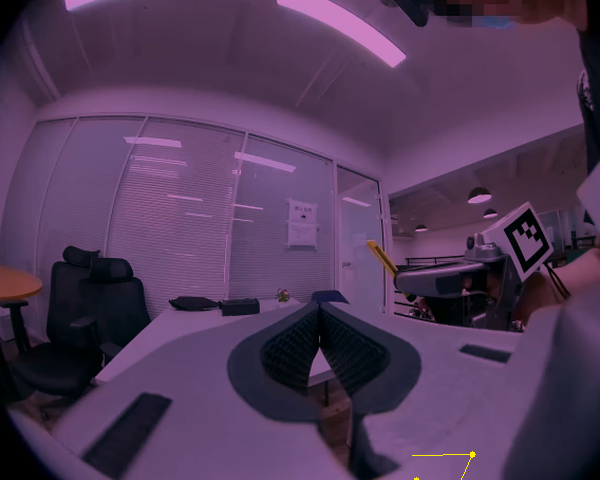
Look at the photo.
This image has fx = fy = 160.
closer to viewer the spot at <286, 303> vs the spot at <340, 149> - the spot at <286, 303>
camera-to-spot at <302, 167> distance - 1.6 m
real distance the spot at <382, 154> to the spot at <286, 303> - 2.7 m
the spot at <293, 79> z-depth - 1.6 m
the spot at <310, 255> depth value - 1.6 m
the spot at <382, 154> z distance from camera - 2.3 m
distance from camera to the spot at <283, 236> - 1.5 m
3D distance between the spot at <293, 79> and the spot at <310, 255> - 2.4 m
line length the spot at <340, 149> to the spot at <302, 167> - 0.7 m
